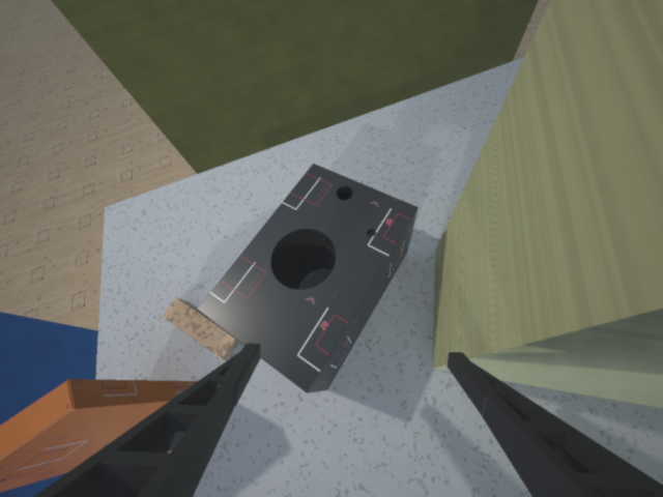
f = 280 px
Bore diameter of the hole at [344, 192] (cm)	1.2 centimetres
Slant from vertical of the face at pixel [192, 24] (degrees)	0 degrees
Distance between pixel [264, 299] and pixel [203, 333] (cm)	10.0 centimetres
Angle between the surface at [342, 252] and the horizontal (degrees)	0 degrees
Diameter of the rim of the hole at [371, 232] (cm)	0.6 centimetres
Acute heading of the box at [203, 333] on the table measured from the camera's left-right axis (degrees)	30 degrees
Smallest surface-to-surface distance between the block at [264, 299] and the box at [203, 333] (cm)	0.8 centimetres
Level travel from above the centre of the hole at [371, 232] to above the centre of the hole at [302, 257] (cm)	4.8 centimetres
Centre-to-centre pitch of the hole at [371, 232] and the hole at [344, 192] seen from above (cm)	3.8 centimetres
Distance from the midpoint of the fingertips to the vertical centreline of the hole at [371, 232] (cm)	7.9 centimetres
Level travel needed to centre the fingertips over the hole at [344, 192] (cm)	11.2 centimetres
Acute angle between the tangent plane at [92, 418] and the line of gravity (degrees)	0 degrees
